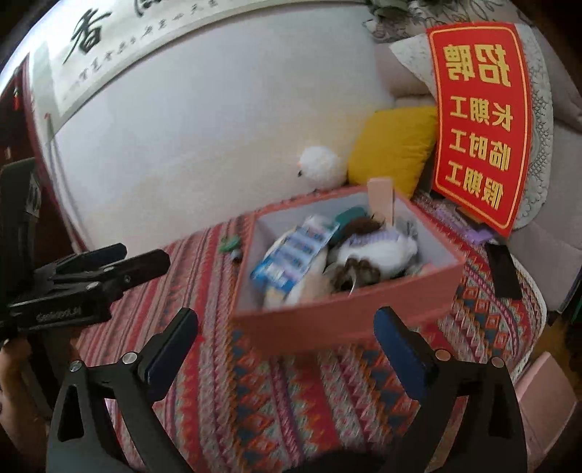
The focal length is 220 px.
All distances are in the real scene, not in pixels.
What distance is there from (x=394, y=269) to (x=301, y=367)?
229mm

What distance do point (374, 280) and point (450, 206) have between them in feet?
1.455

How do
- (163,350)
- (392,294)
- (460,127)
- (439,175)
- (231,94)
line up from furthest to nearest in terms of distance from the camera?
(231,94) → (439,175) → (460,127) → (392,294) → (163,350)

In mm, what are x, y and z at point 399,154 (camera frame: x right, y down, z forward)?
(375, -308, 638)

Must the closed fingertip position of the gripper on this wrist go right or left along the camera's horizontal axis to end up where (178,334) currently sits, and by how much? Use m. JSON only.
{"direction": "left", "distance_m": 0.051}

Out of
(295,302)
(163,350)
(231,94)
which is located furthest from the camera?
(231,94)

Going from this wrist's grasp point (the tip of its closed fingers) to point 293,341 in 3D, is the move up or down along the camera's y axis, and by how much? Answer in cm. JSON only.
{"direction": "down", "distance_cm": 11.2}

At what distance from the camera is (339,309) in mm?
290

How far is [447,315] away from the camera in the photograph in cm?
33.2

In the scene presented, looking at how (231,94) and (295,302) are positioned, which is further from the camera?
(231,94)

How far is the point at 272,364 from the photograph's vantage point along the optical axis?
0.357 m

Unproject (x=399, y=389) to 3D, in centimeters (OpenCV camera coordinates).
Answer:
(16.8, 21.4, 25.7)

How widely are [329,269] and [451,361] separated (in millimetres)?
309

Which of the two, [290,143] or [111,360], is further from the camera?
[290,143]

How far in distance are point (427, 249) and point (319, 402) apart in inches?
13.18

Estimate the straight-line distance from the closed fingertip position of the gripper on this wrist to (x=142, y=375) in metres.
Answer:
0.089

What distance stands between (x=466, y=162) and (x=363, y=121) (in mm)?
547

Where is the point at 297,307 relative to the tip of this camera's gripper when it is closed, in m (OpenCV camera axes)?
(0.011, 0.043, 0.159)

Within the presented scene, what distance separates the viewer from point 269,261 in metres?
0.413

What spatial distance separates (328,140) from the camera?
34.68 inches

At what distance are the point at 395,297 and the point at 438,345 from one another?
0.487ft

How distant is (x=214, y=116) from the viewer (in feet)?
2.508

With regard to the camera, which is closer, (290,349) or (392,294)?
(392,294)

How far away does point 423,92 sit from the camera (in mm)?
574

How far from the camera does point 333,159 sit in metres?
0.841

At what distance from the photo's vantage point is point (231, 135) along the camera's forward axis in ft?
2.673

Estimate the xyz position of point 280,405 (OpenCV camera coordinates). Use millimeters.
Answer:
(-11, 249, 288)
